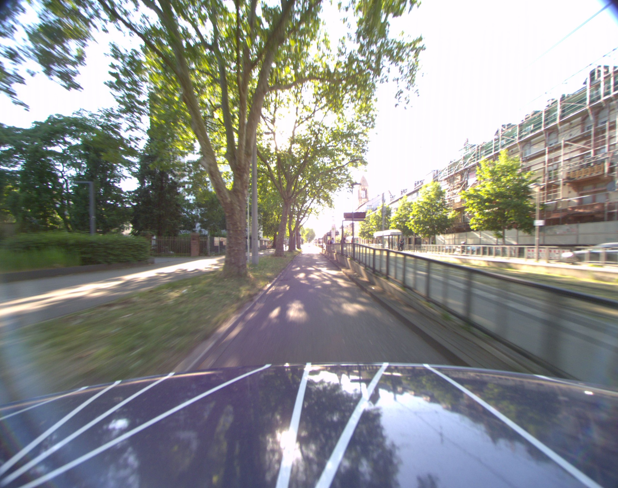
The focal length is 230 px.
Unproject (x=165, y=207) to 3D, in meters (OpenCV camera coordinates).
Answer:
(-14.02, -3.57, 22.34)

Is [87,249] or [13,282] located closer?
[13,282]

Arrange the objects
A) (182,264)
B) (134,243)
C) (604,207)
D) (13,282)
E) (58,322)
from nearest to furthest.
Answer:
1. (58,322)
2. (13,282)
3. (134,243)
4. (182,264)
5. (604,207)

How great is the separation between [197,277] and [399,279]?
8.15 meters

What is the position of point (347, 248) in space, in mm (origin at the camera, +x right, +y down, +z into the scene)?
(2413, 322, 14235)

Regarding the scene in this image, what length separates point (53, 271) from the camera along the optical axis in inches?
336

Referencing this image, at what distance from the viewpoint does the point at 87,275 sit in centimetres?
973

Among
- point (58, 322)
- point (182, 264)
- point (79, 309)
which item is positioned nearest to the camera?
point (58, 322)

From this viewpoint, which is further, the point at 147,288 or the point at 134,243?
the point at 134,243

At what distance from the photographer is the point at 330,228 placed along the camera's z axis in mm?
28458

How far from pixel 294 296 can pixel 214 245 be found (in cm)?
2300

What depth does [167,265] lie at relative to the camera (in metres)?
14.0

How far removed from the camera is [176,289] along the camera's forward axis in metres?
7.09

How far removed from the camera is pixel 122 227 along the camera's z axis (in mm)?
19670

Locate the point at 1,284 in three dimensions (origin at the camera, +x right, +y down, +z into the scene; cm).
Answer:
(-948, 126, 699)

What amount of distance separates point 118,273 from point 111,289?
4.06 meters

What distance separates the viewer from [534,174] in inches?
1063

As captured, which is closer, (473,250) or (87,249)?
(87,249)

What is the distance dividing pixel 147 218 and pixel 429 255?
26776 millimetres

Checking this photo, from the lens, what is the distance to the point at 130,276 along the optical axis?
9.61m

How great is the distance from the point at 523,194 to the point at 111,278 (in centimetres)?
3685

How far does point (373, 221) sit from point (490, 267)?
61618mm

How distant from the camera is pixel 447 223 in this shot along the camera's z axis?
40628mm
